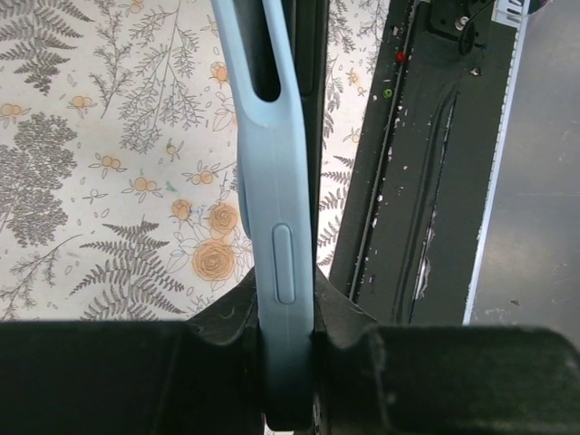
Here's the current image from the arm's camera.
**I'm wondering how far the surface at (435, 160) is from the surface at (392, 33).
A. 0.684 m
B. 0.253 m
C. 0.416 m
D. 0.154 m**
D

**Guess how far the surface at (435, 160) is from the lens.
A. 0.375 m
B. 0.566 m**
A

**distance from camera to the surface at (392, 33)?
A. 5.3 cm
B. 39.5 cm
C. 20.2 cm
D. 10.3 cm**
B

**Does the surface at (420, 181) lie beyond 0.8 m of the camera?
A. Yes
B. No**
B

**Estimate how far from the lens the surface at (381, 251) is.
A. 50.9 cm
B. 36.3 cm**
B

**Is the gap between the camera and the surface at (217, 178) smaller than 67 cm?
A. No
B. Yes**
B

